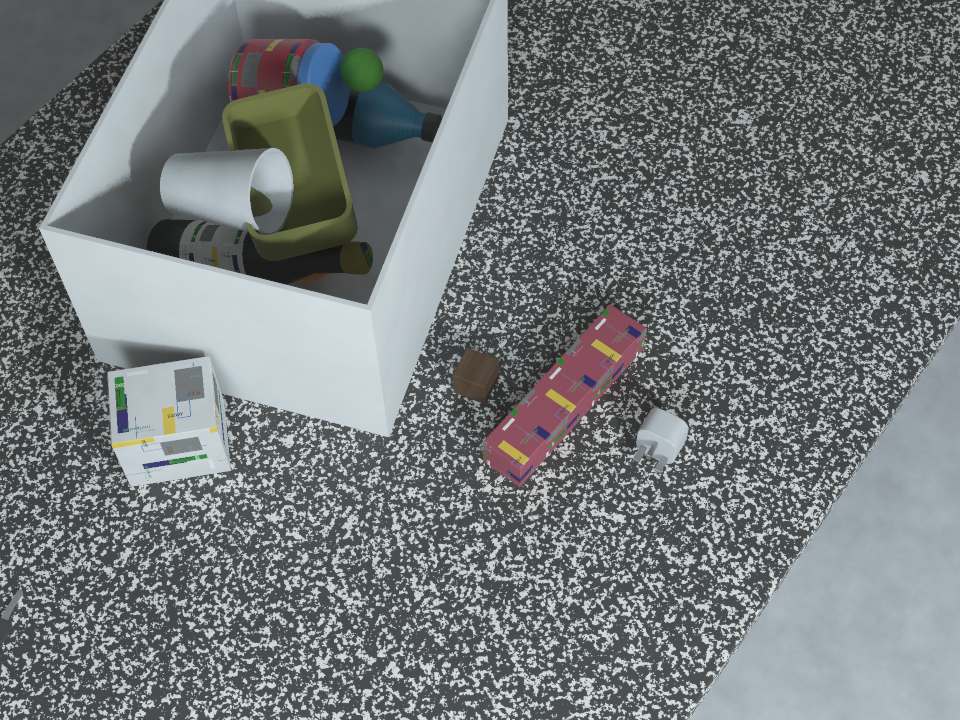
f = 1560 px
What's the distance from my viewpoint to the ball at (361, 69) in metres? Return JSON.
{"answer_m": 1.52}
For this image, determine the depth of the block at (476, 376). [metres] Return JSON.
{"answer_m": 1.47}
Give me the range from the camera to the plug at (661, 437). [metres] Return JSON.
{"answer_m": 1.42}
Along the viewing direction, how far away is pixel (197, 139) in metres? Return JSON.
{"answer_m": 1.62}
